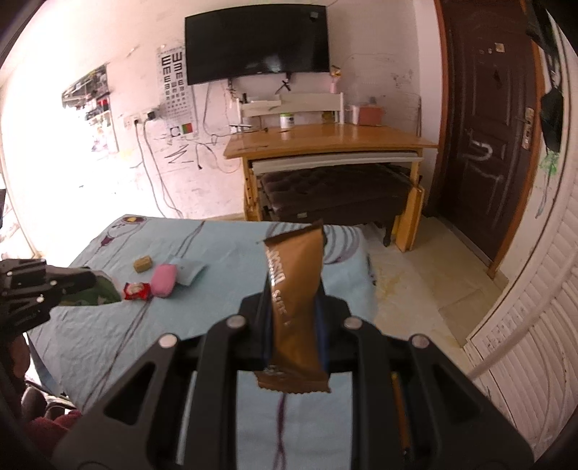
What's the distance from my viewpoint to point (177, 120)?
~1.29 m
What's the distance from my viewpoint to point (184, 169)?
~1.47 m
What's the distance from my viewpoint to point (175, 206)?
~1.60 m
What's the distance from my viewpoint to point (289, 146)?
~0.93 m
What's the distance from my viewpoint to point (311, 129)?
~1.28 m
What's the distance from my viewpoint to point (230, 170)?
~1.54 m
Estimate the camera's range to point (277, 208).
~1.03 m
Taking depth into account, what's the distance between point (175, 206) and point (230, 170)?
~0.55 m
